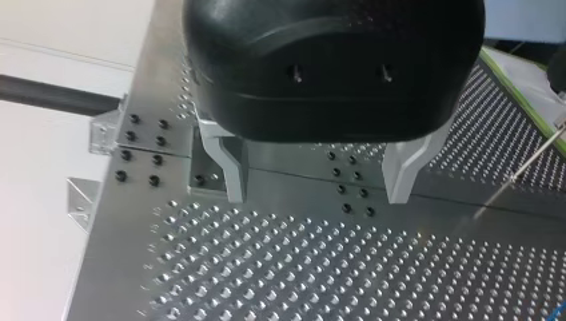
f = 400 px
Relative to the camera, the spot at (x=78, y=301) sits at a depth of 29.3cm.
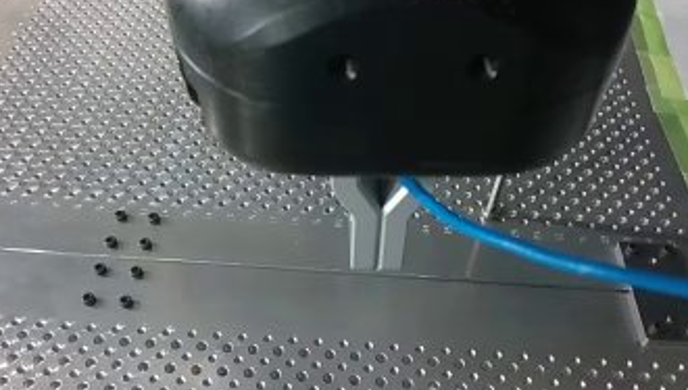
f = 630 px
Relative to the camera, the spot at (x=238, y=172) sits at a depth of 61.8cm.
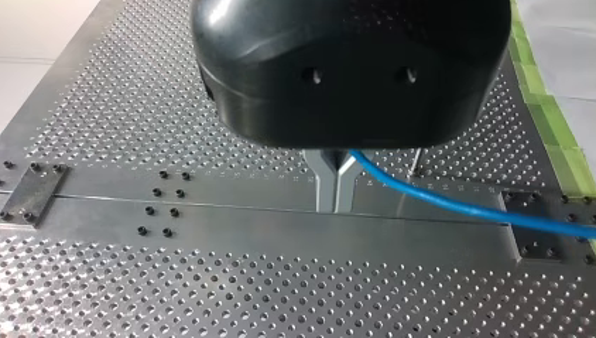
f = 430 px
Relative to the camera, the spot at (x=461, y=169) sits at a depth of 59.1cm.
